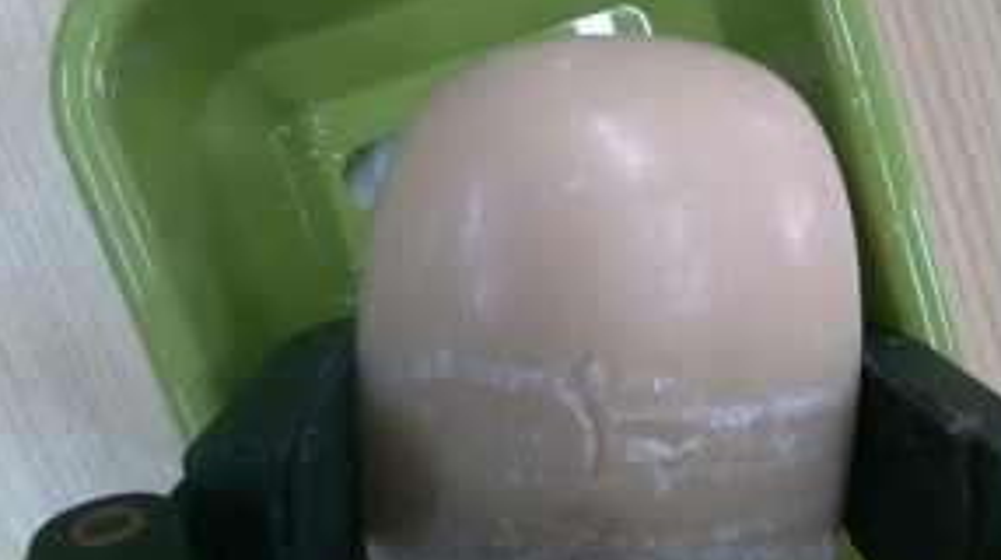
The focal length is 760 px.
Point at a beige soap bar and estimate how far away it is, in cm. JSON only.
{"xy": [610, 344], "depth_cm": 7.1}
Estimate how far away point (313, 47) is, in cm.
10.1
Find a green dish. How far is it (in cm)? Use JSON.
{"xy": [260, 43], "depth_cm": 9.7}
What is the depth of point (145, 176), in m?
0.085
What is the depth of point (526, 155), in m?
0.071
